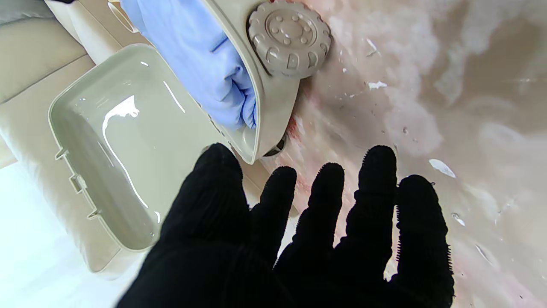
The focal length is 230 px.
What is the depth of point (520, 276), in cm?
14.9
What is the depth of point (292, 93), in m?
0.19
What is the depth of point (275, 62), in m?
0.15
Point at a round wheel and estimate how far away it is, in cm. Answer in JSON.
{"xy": [289, 38], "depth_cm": 15.3}
